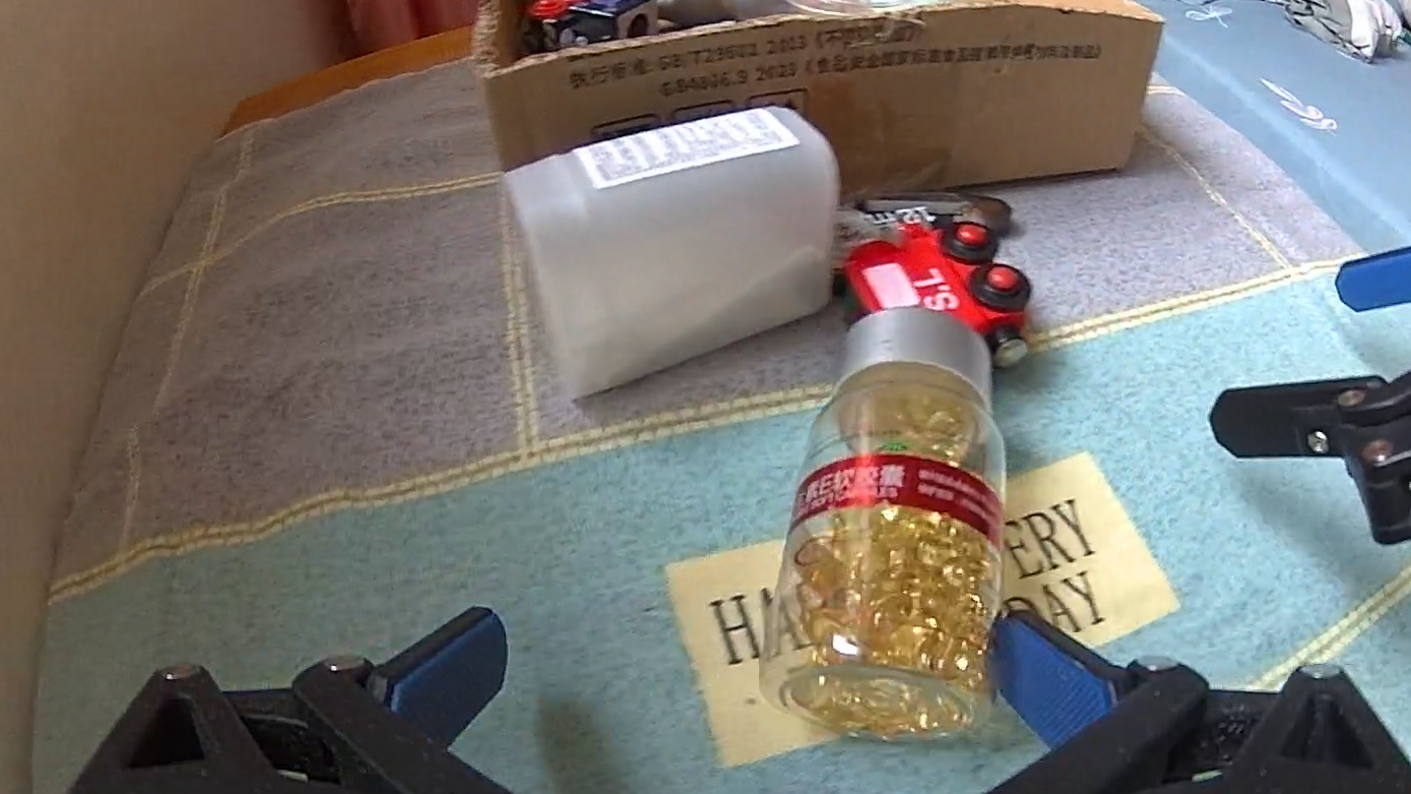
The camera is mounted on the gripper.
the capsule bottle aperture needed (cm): 4.3
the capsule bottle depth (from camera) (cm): 13.6
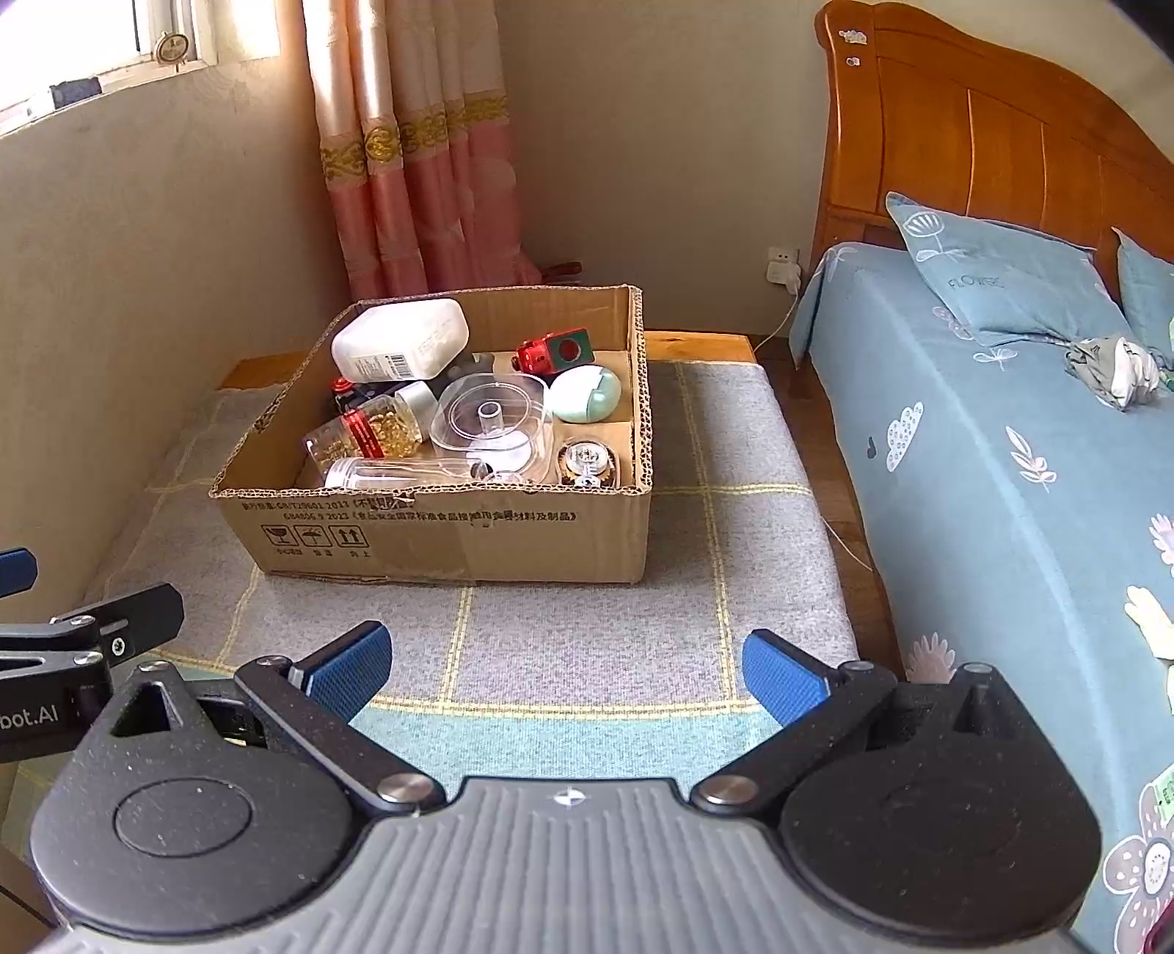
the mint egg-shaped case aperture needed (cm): 5.3
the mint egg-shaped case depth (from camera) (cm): 38.4
